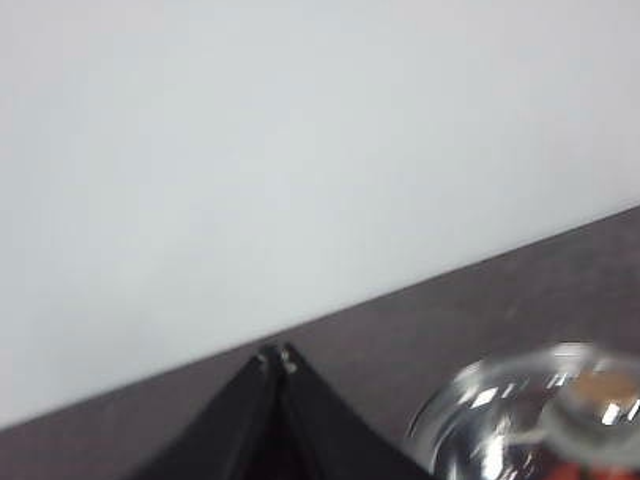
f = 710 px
[request] What's the camera's distance to pixel column 357, row 116 (centimeters)? Just the number.
[reply] 86.3
[request] Estimate how far from the lens pixel column 341, row 455 is. (Unit: centimeters) Just the number.
[reply] 9.0
[request] What distance separates pixel column 27, row 466 from the camera (centimeters)? Just the number.
[reply] 74.5
[request] the camera and pixel column 481, row 239 more than 200 cm apart? (yes/no)
[reply] no
[request] Quick one: depth of pixel column 483, row 60 (centimeters)? Just the number.
[reply] 91.0
[request] Estimate the camera's range to pixel column 530, row 202. (Unit: centimeters) Just the number.
[reply] 103.1
[request] Report the depth value at pixel column 580, row 262. (Unit: centimeters) Just the number.
[reply] 97.7
